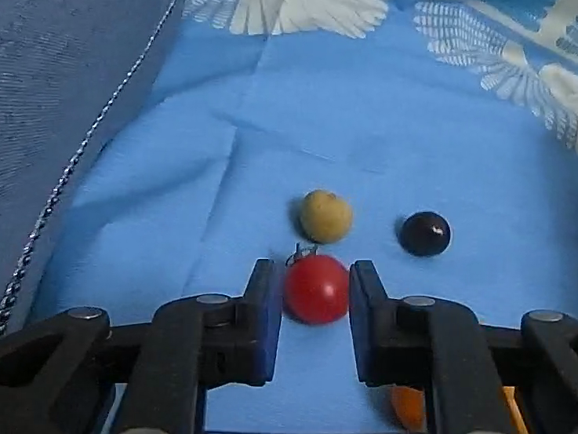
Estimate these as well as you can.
> If the dark plum at (423, 233) is pushed straight away from the yellowish fruit at (325, 215), which way does the dark plum at (423, 233) slide in the image, left or right?
right
> Which side should I shove the dark plum at (423, 233) from, right or left, so it slides out of the frame across the closer side edge?
left
